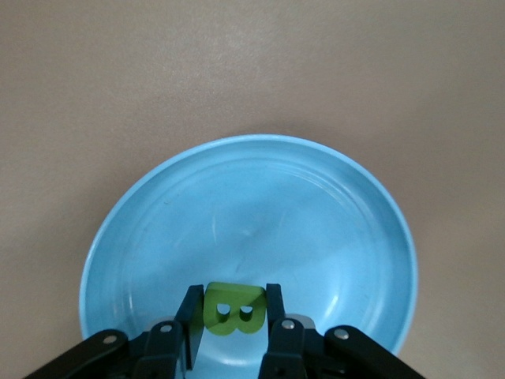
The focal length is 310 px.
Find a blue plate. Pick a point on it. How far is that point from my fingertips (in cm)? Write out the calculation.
Where the fingertips would meet: at (234, 302), depth ≈ 16.4 cm
Blue plate: at (260, 209), depth ≈ 18.7 cm
Ahead = object depth − fingertip depth = 18.7 − 16.4 = 2.3 cm
Right of the fingertips ≈ 1.5 cm
Down from the fingertips ≈ -4.8 cm
Distance = √(ahead² + right² + down²) = √(2.3² + 1.5² + (-4.8)²) = 5.5 cm
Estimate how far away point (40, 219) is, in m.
0.173
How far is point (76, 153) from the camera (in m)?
0.170
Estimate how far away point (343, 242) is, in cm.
19.6
